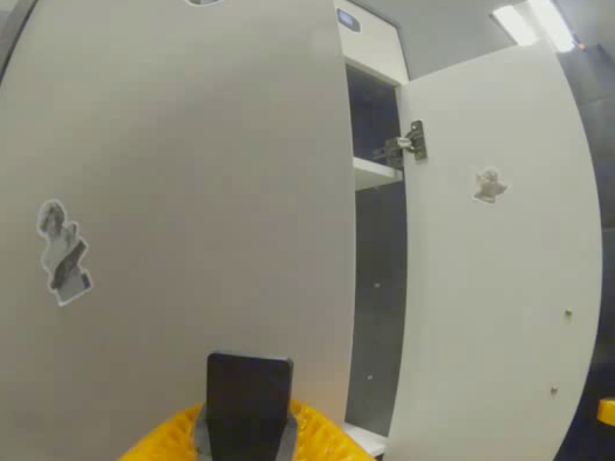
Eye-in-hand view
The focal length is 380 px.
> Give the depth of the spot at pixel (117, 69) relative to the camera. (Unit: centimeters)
Close to 15.4 cm.
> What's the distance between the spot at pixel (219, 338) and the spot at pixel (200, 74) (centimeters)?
Roughly 14.0 cm.
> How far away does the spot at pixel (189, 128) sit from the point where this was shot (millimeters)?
The depth is 159 mm.
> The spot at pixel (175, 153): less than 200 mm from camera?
yes
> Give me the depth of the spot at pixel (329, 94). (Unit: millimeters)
Somewhere near 165 mm.
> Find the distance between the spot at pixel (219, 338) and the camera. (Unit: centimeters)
Roughly 15.3 cm from the viewpoint.
